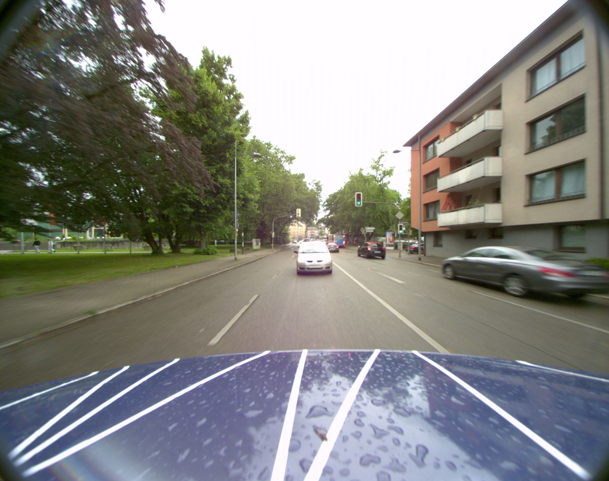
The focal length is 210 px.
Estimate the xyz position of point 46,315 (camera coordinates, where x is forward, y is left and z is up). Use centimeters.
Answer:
(500, 607, -170)

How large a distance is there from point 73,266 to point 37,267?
1.69 m

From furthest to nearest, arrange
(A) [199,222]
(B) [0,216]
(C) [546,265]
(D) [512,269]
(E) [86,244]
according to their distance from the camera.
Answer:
(E) [86,244]
(A) [199,222]
(B) [0,216]
(D) [512,269]
(C) [546,265]

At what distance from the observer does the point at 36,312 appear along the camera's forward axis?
5.22 meters

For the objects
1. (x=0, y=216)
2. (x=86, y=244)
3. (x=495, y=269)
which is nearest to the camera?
(x=495, y=269)

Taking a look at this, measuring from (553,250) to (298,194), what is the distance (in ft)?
127

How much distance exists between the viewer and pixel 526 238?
1174 centimetres

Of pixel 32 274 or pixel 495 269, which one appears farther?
pixel 32 274

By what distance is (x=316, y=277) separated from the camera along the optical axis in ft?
32.0

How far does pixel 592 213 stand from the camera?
8.81m

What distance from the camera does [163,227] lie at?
17757mm

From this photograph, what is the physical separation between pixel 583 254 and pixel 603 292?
7.57 meters

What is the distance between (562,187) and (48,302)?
20264mm

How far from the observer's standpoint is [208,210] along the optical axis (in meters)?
20.2

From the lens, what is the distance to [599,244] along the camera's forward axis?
8.92 meters

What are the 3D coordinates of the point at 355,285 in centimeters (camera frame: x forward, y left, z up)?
(774, -180, -155)

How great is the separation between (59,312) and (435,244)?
22954 millimetres

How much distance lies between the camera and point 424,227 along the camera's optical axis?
20479mm

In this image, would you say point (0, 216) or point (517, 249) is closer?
point (0, 216)

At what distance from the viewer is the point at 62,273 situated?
10099mm

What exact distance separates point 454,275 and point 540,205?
743 centimetres

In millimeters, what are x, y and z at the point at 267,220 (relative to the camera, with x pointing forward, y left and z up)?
(42555, 7621, 4458)

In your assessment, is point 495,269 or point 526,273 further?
point 495,269
